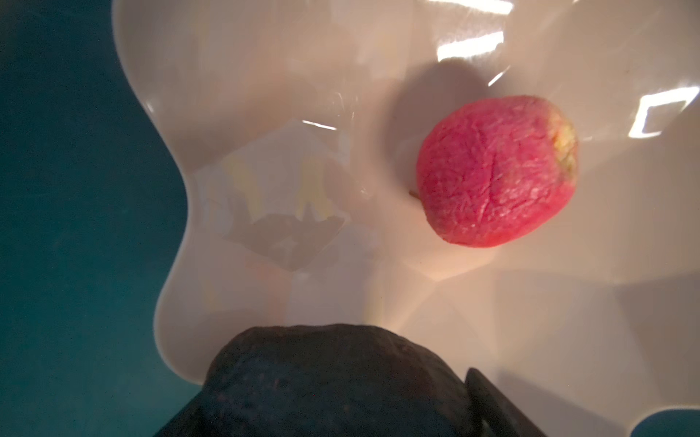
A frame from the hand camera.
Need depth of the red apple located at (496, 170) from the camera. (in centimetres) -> 9.4 cm
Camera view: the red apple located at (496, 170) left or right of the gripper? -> right
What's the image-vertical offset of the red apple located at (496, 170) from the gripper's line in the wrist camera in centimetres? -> up: 6.5 cm
